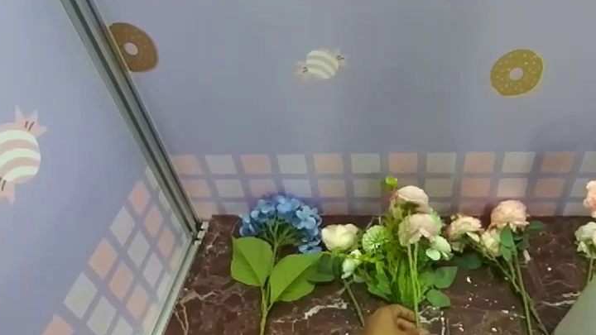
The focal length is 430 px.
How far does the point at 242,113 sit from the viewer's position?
0.889m

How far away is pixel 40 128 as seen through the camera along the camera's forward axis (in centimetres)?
70.9

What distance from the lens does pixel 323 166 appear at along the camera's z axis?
3.069 feet

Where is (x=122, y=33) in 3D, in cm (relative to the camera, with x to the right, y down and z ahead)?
(-29.0, -22.2, 81.9)

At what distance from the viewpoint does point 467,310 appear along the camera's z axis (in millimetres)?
762

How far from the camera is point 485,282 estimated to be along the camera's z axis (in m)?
0.803

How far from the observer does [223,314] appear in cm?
85.7

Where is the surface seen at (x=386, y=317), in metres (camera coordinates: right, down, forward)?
(0.137, 0.233, 0.644)

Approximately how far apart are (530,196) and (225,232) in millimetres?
688

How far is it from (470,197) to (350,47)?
1.360 feet

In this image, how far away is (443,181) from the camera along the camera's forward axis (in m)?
0.902

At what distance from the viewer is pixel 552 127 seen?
0.785 m

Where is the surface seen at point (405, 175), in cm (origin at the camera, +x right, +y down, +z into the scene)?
(22.5, 1.6, 89.7)

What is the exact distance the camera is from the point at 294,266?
860mm

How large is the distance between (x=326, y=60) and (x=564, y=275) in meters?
0.619
